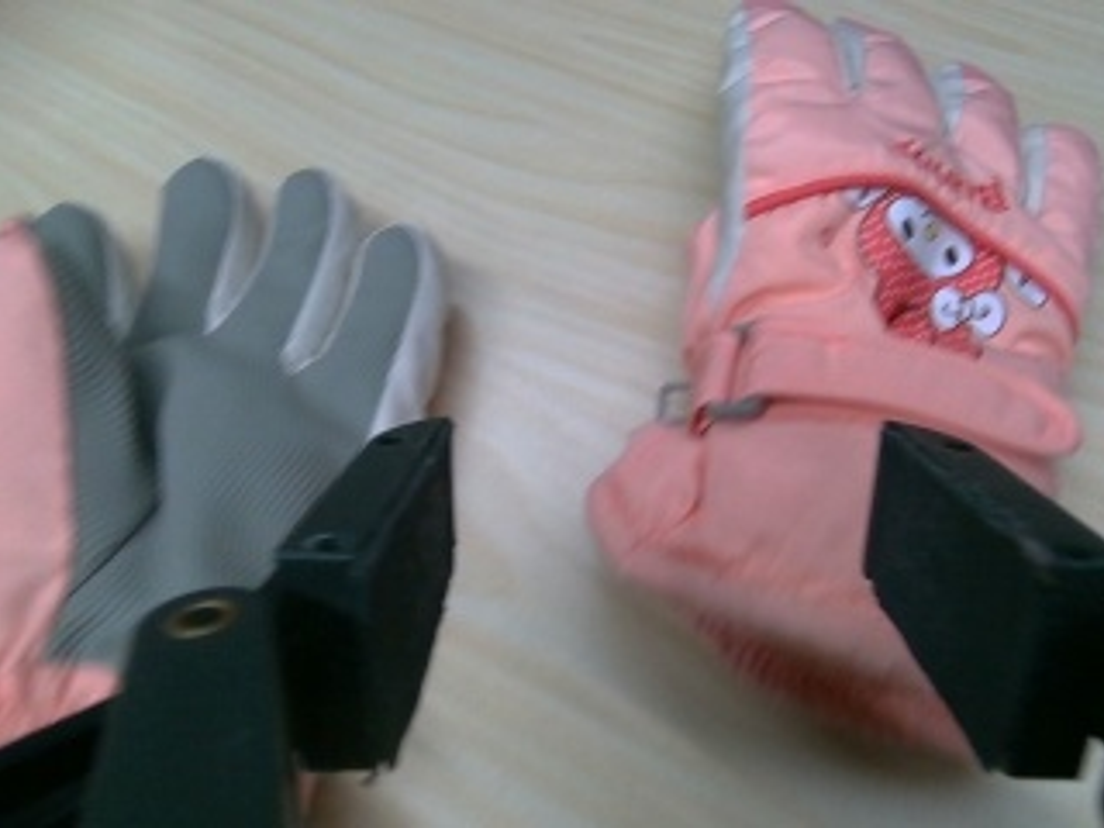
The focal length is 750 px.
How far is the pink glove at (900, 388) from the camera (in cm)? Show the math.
Real size: about 8.5 cm
Endpoints: (684, 324), (1077, 441)
Size in pixels = sqrt((1077 - 684)^2 + (441 - 324)^2) = 410 px
Distance = focal length * real size / size in pixels = 750 * 8.5 / 410 = 15.5 cm
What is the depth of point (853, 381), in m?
0.14
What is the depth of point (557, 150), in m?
0.25
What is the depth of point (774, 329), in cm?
15.5
